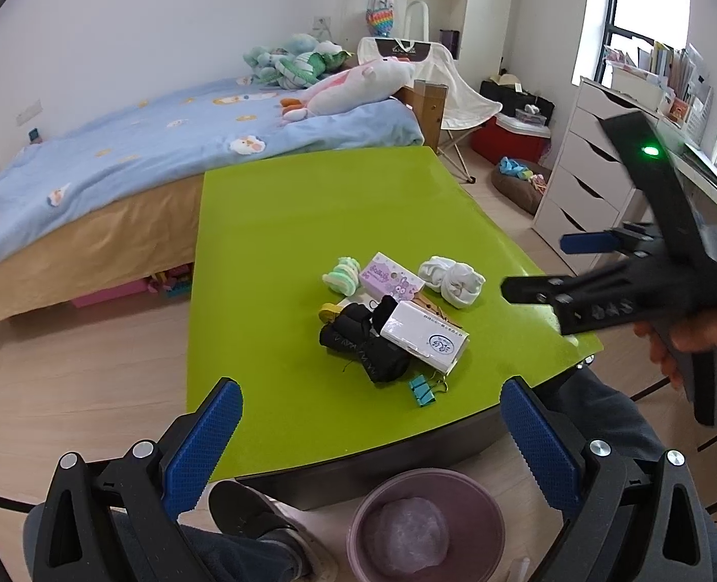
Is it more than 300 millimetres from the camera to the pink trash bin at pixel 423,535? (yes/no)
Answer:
Yes.
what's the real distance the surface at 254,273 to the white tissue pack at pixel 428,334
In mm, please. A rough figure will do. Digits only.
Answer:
221
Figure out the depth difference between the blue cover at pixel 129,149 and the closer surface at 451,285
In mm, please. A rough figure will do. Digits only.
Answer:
365
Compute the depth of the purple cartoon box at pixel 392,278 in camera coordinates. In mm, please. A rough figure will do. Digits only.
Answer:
320
